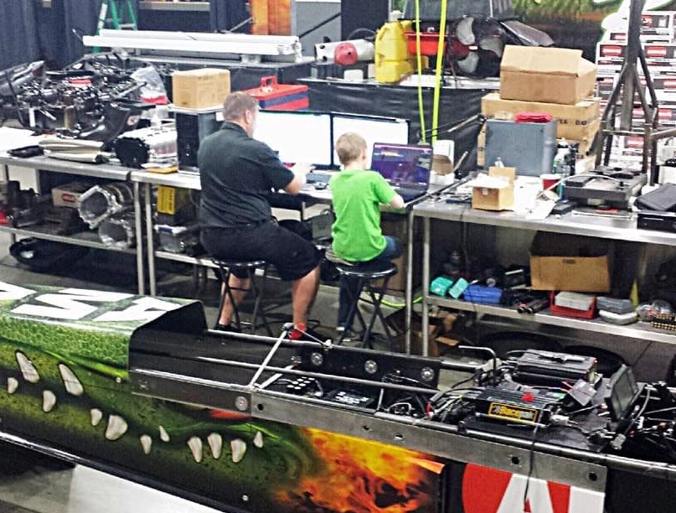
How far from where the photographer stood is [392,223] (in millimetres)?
4822

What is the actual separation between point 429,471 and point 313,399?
35 centimetres

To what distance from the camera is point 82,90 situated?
585 cm

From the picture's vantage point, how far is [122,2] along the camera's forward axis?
11.4m

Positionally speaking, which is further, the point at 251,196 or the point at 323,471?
the point at 251,196

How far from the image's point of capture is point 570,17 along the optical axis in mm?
7410

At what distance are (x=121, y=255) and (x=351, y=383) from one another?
13.5ft

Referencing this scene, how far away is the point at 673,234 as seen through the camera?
380 cm

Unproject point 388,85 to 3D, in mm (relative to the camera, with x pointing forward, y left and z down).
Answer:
(6128, -327, -1115)

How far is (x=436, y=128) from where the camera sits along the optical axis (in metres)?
5.56

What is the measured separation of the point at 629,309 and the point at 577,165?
1.04 meters

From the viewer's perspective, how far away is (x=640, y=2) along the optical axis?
4.28 meters

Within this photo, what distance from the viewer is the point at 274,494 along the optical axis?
2446 mm

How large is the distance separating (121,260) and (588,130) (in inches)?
122

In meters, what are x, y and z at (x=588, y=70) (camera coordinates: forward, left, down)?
(4.92, -1.31, -0.97)

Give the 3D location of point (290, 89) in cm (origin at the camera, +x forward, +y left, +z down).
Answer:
(645, 33, -114)

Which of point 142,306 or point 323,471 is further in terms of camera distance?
point 142,306

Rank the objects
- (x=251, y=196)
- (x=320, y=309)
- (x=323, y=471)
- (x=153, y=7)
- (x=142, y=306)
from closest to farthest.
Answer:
(x=323, y=471), (x=142, y=306), (x=251, y=196), (x=320, y=309), (x=153, y=7)

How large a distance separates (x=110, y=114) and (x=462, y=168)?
2.06m

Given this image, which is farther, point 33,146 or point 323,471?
point 33,146

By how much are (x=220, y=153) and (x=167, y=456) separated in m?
2.04

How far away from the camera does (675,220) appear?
379cm

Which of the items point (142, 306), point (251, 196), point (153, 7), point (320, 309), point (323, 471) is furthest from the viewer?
point (153, 7)
